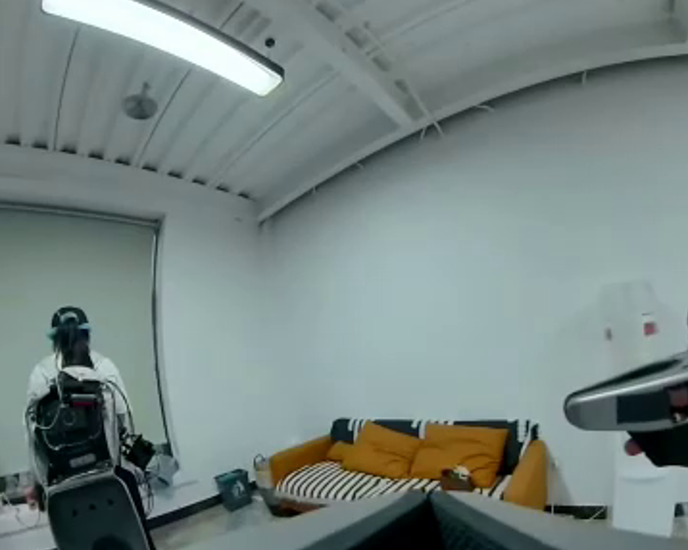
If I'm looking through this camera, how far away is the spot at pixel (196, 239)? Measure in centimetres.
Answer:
Roughly 300.1 centimetres
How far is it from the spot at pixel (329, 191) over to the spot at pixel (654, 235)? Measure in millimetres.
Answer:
Roughly 2609 millimetres
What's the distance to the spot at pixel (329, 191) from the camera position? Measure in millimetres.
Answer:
Roughly 2903 millimetres
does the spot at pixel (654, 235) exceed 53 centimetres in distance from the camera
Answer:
Yes
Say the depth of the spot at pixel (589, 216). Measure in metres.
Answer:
Roughly 1.320 metres
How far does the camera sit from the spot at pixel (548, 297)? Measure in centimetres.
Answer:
Roughly 140.2 centimetres
